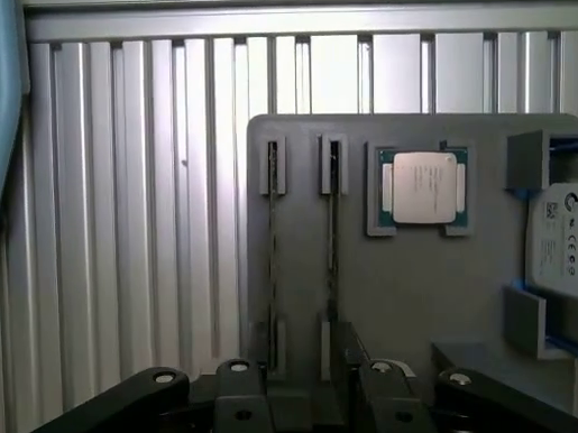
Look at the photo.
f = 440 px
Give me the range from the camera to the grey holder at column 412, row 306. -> The depth of the grey holder at column 412, row 306 is 11.1 inches.
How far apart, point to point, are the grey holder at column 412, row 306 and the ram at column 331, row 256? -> Going straight from the grey holder at column 412, row 306 to the ram at column 331, row 256 covers 2.4 inches.
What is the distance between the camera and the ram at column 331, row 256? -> The estimated depth of the ram at column 331, row 256 from the camera is 10.9 inches.
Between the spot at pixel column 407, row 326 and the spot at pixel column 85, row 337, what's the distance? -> The vector from the spot at pixel column 407, row 326 to the spot at pixel column 85, row 337 has a length of 8.3 inches.
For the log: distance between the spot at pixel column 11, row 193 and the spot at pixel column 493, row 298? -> The spot at pixel column 493, row 298 lies at a distance from the spot at pixel column 11, row 193 of about 12.6 inches.
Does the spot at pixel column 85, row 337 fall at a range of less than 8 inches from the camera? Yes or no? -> no
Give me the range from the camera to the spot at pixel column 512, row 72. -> From the viewpoint of this photo, the spot at pixel column 512, row 72 is 11.3 inches away.
